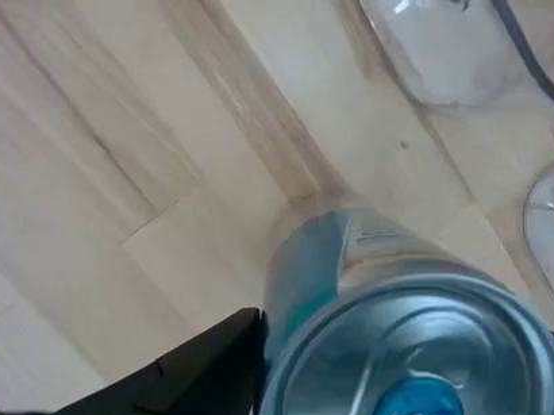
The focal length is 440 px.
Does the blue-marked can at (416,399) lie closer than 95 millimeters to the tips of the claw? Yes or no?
yes
